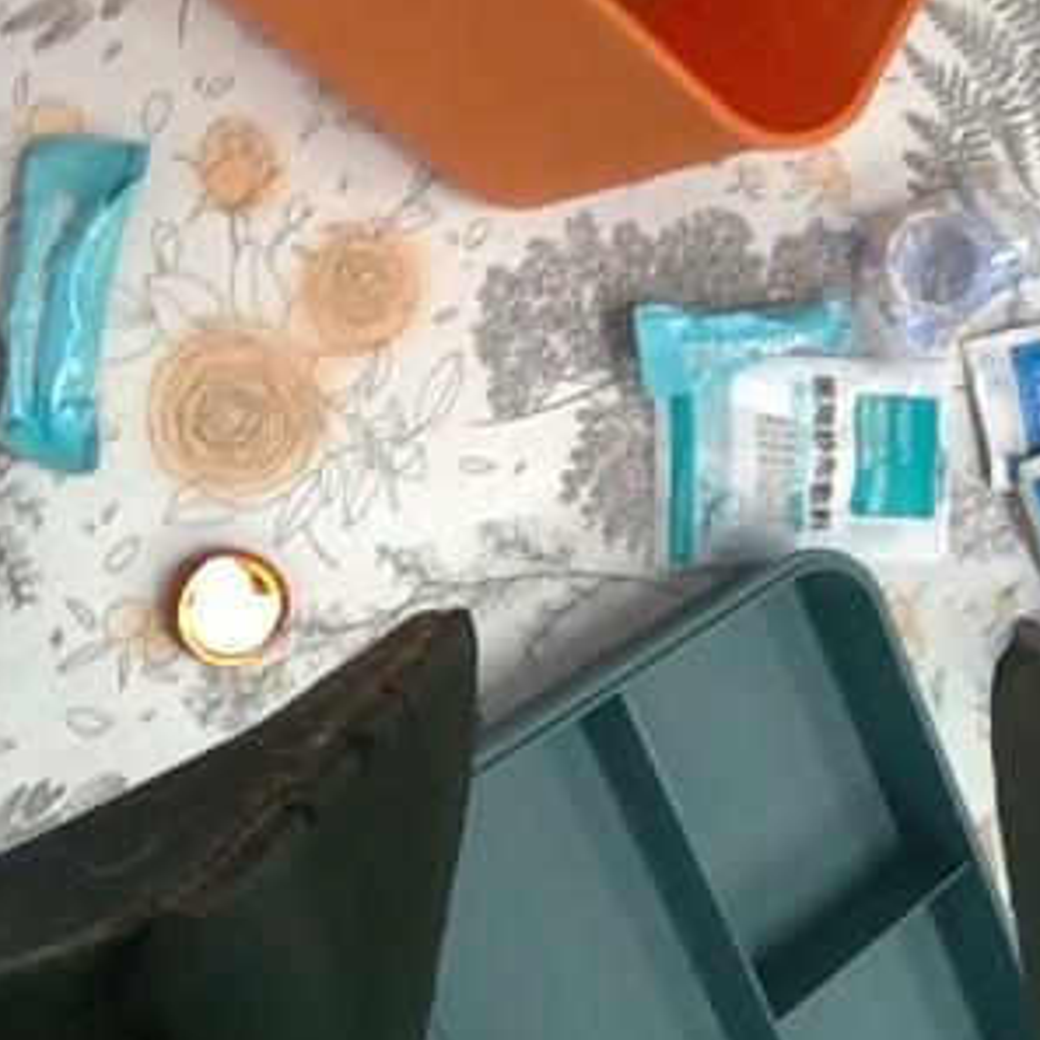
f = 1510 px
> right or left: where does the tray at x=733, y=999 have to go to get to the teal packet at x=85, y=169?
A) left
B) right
A)
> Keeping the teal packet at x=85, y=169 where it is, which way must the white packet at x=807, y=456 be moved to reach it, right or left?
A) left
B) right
A)
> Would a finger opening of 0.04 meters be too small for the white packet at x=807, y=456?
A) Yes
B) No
A)
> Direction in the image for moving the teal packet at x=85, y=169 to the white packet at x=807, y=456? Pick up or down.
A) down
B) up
A)
